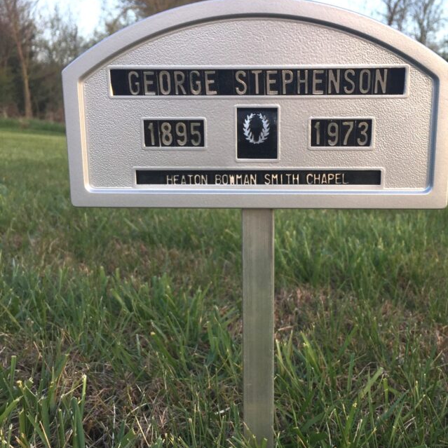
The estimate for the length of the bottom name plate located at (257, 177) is 13 centimeters.
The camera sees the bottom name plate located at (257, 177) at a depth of 45 centimeters.
